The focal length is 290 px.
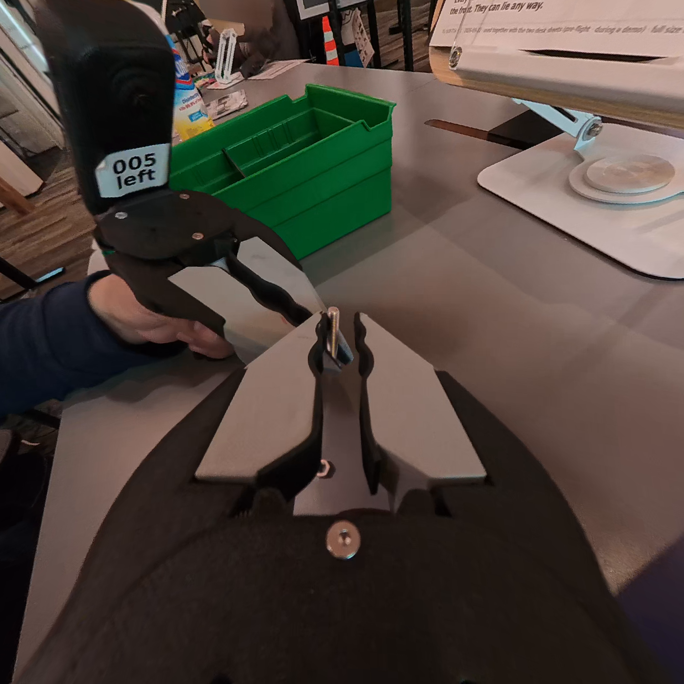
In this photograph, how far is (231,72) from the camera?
1.255 m

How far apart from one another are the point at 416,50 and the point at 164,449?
5.358 metres

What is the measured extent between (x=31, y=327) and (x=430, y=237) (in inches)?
14.58

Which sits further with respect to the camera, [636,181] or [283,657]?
[636,181]

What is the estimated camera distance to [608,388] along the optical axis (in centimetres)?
17.1

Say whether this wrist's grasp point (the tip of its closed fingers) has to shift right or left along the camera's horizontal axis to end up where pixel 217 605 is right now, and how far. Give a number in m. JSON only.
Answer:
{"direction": "left", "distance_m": 0.018}

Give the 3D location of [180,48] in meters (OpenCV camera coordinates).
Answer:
(-2.683, -4.862, 4.756)

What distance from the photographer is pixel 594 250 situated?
0.765 ft

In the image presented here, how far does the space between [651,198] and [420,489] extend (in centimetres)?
33.7

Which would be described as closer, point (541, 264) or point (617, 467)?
point (617, 467)

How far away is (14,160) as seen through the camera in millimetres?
3969

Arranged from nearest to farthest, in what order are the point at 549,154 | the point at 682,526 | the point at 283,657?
the point at 283,657 < the point at 682,526 < the point at 549,154

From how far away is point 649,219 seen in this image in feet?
0.763

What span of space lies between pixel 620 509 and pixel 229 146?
0.518 metres

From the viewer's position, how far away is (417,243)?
29.4 cm

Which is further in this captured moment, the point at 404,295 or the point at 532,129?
the point at 532,129

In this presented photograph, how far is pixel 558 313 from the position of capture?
0.684 ft

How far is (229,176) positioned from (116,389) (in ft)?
1.048

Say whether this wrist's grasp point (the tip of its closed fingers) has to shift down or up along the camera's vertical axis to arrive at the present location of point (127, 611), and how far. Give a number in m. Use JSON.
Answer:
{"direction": "down", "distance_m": 0.053}

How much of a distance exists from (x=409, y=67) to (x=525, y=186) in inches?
33.83

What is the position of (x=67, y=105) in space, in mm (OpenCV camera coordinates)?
(-114, -98, 119)

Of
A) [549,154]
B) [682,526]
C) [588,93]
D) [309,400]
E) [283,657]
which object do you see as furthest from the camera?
[549,154]

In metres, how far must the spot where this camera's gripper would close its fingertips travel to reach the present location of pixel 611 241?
0.239

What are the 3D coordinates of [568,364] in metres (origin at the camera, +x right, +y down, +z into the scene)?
(0.147, 0.015, 0.185)

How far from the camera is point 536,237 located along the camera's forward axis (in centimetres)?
25.8

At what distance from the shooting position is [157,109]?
138 millimetres

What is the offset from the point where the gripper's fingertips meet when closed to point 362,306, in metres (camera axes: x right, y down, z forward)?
(0.019, -0.018, 0.109)
